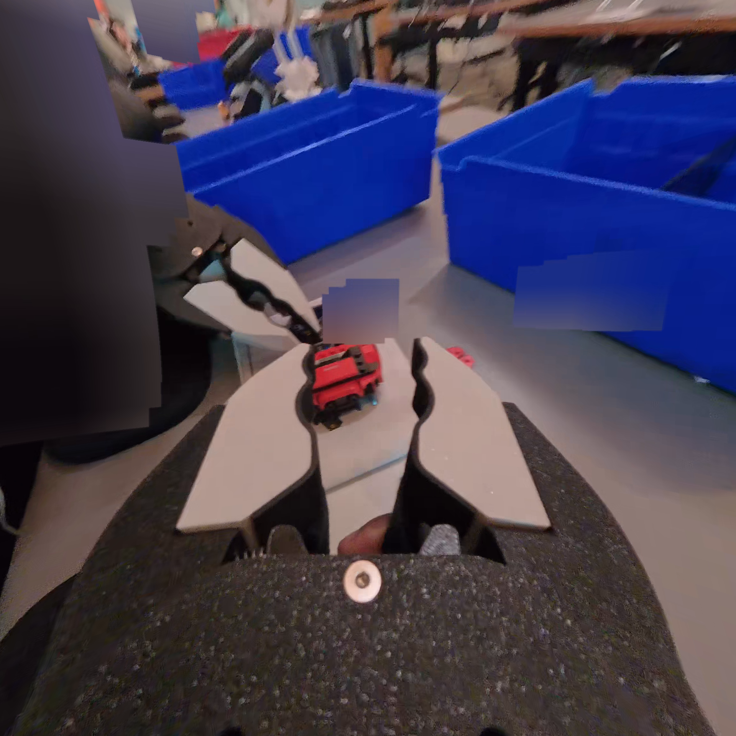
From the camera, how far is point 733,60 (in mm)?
912

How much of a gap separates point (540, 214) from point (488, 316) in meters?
0.08

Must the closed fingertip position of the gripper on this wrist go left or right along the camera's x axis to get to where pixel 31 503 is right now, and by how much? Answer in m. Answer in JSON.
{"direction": "left", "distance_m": 0.234}

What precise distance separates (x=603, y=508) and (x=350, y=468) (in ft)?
0.49

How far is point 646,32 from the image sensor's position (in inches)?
44.30

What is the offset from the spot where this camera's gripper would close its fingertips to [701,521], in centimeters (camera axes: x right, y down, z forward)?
(16.8, 8.7, 1.1)

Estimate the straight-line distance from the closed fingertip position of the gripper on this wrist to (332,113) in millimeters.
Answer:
477

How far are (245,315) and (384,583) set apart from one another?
0.22 metres

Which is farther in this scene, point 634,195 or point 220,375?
point 220,375

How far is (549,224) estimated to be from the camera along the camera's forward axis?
209 mm

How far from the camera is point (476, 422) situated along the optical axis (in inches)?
3.35

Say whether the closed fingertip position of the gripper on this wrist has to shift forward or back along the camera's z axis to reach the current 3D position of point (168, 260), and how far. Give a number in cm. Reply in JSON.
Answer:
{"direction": "forward", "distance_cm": 7.2}

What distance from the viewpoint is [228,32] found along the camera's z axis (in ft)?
4.15

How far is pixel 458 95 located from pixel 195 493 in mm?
4732

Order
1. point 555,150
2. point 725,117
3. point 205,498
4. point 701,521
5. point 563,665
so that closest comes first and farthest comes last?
point 563,665
point 205,498
point 701,521
point 725,117
point 555,150

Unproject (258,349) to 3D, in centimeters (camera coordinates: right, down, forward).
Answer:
(-9.9, -1.7, 28.0)

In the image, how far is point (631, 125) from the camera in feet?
0.97

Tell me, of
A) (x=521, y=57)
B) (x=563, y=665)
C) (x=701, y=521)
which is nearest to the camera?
(x=563, y=665)

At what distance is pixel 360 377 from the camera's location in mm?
210

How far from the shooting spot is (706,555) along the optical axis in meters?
0.15

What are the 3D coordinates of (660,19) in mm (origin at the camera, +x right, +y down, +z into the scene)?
(1018, -1211, 1074)

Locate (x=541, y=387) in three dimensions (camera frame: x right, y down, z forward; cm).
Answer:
(12.1, 1.4, 21.5)

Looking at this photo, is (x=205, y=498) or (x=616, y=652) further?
(x=205, y=498)

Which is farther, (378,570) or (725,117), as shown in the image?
(725,117)

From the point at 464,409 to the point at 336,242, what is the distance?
0.35 metres

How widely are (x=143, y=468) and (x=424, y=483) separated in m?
0.23

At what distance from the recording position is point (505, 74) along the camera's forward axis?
3714 millimetres
